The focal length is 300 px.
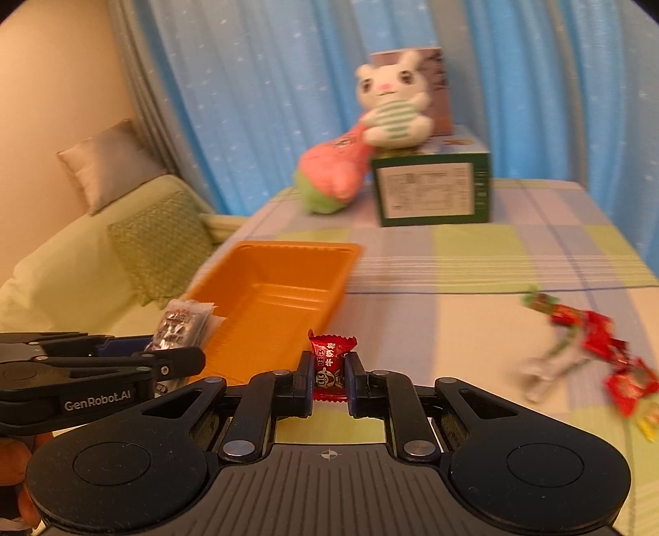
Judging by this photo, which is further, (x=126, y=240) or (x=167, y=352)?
(x=126, y=240)

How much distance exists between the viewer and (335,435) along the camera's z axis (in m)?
0.275

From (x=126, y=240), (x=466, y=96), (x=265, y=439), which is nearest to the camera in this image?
(x=265, y=439)

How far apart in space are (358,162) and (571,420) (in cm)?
56.9

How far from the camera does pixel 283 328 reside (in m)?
0.407

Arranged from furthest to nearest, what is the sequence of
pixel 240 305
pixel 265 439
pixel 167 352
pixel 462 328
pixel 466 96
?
pixel 466 96 → pixel 240 305 → pixel 462 328 → pixel 167 352 → pixel 265 439

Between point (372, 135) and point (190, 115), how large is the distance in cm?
109.5

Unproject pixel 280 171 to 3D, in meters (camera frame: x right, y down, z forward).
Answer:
(-0.187, -0.440, 1.135)

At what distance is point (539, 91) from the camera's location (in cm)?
51.6

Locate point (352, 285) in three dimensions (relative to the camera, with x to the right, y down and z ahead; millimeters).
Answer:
(34, 0, 445)

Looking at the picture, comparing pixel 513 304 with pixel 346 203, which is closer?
pixel 513 304

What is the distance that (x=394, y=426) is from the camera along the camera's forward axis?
0.215 feet

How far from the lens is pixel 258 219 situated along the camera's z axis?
71.2 cm

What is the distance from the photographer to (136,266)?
3.583ft

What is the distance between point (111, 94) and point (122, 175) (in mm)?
553

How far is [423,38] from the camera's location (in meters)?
0.577

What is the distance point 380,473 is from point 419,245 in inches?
18.13

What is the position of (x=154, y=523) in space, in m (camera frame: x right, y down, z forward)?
(-0.028, 0.038, 0.032)

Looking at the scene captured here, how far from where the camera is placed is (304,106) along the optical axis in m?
0.850

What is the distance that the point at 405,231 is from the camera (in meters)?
0.521

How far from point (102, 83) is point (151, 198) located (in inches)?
31.88

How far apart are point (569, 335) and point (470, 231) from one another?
0.270m

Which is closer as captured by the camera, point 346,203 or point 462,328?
point 462,328
